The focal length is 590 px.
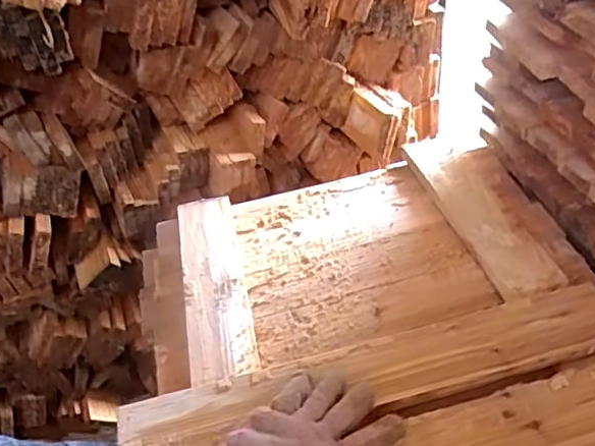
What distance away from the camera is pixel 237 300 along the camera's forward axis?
676 mm

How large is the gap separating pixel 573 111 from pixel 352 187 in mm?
299

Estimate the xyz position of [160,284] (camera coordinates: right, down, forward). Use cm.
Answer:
(-17.2, 7.7, 74.0)

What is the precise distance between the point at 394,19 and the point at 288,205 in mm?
338

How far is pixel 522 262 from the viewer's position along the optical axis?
68.1 centimetres

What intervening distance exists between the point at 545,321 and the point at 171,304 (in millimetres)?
413

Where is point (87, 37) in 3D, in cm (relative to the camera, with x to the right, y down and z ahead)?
(-26.2, -23.2, 73.6)

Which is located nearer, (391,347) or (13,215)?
(391,347)

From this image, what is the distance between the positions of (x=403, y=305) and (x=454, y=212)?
0.539ft

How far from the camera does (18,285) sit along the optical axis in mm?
911

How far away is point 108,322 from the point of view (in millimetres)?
1030

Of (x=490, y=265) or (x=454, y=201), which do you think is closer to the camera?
(x=490, y=265)

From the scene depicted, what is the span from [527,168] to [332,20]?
1.123ft

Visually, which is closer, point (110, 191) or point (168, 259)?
point (168, 259)

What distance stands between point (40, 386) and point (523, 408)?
0.852m

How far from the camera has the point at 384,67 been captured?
0.979 m

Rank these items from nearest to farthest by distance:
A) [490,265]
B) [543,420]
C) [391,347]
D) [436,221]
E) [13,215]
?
[543,420]
[391,347]
[490,265]
[436,221]
[13,215]

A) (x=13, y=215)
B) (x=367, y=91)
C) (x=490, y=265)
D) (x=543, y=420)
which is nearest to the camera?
(x=543, y=420)

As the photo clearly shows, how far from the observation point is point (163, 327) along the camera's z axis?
0.681 m

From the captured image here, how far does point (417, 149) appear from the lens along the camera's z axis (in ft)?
2.838

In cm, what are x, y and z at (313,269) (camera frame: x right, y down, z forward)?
(1.9, 5.7, 72.9)

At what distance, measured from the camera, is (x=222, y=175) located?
2.976 feet

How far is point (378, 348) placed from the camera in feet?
1.912
